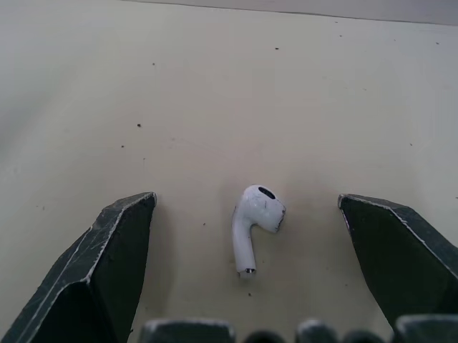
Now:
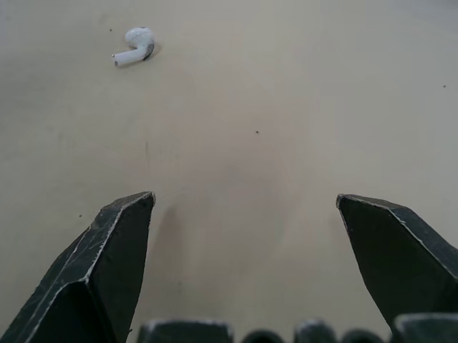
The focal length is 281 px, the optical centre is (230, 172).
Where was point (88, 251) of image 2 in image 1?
on the gripper
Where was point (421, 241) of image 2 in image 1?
on the gripper
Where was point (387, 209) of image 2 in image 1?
on the gripper
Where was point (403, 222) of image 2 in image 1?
on the gripper
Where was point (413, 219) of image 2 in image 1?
on the gripper
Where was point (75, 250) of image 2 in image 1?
on the gripper
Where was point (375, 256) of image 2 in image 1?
on the gripper
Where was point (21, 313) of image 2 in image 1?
on the gripper
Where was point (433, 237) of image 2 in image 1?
on the gripper
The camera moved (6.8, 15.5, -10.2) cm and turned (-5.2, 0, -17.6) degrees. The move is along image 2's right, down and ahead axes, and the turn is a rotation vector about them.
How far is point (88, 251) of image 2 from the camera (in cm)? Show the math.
Match in image 1: it moves with the camera, so can't triangulate
Depth ≈ 6.2 cm
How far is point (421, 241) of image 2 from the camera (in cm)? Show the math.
Match in image 1: it moves with the camera, so can't triangulate
Depth ≈ 6.4 cm
